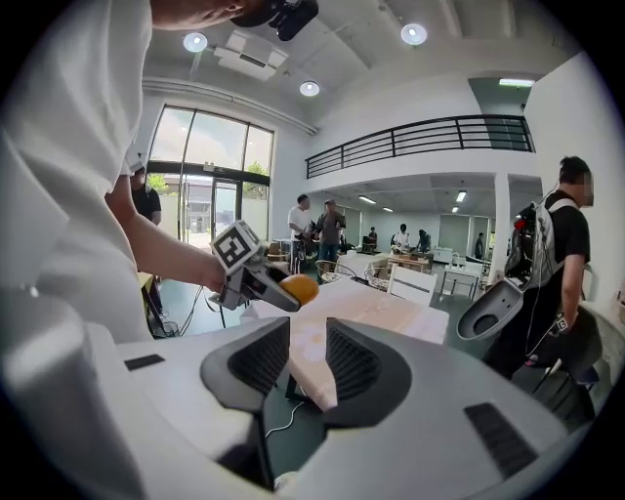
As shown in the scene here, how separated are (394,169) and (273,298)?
12.317ft

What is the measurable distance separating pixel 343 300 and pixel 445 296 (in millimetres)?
3335

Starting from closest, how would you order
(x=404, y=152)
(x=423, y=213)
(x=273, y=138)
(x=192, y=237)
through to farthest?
(x=404, y=152) < (x=192, y=237) < (x=273, y=138) < (x=423, y=213)

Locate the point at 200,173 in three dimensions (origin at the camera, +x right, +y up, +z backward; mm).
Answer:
(-2943, 1969, -3117)

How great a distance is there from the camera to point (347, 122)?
3660 millimetres

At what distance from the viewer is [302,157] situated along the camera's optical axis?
487.6cm

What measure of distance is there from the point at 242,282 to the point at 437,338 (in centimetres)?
67.2

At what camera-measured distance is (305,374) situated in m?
0.320

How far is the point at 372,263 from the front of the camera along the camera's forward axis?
205.6 centimetres

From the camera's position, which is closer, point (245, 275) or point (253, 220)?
point (245, 275)

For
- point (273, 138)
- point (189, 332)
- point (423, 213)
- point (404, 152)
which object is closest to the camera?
point (189, 332)

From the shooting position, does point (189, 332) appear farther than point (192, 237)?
No

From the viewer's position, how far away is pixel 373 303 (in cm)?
71.3

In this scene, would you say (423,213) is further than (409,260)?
Yes

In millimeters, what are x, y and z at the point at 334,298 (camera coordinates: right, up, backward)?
(120, -273, -766)

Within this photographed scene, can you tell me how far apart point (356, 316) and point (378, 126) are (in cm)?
448.0

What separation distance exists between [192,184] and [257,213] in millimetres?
2051

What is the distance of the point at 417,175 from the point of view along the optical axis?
2580mm

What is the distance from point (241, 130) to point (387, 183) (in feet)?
15.062

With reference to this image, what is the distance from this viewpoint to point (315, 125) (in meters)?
4.573

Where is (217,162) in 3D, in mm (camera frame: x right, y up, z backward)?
(-2640, 2375, -3368)

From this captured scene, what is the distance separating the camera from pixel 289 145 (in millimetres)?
4488

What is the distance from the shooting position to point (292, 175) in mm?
4753
